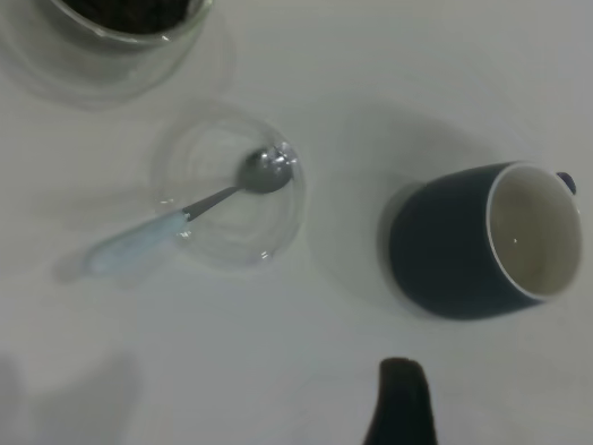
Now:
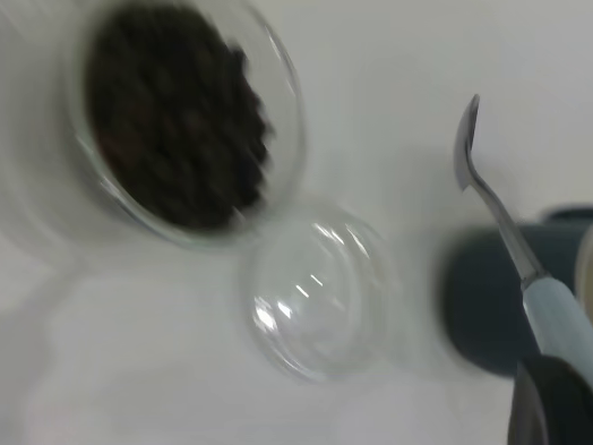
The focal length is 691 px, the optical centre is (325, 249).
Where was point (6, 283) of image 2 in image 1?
out of view
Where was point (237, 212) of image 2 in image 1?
[146, 33]
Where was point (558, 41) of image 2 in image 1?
[575, 62]
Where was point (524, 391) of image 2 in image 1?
on the gripper
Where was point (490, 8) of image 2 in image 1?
[497, 16]
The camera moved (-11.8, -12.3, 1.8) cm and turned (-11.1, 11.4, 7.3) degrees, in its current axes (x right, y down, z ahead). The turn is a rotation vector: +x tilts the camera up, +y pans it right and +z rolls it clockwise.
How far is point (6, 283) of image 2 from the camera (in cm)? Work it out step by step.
In image 1: out of view, so can't triangulate
Depth by eye: about 25.7 cm
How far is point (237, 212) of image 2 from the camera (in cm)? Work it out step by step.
In image 1: (146, 33)
Lens distortion: small
With the camera's turn undone = (146, 33) rotated by (11.1, -11.4, -7.3) degrees = (-76, -112)
Disparity in y = -112 - 212 = -324 px
Pixels from centre = -112 - 249 = -361 px
Depth = (focal length * move down - pixels from centre * move ahead) / disparity = (691 * (-12.3) - (-361) * 1.8) / (-324) = (-8499.3 - (-649.8)) / (-324) = -7849.5 / (-324) = 24.2 cm
